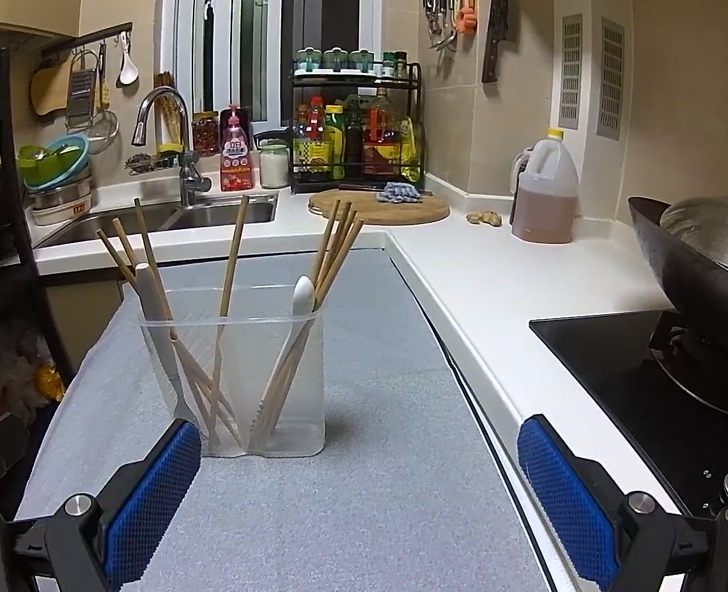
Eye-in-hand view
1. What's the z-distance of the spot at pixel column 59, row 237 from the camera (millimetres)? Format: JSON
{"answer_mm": 848}
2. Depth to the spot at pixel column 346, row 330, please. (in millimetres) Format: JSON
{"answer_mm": 534}
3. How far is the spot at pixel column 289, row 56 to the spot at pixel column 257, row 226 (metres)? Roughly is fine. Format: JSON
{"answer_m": 0.76}
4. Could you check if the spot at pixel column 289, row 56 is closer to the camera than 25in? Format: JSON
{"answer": false}
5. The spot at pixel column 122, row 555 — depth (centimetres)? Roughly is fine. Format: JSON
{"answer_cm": 6}
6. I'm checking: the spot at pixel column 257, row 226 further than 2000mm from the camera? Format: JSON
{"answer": false}
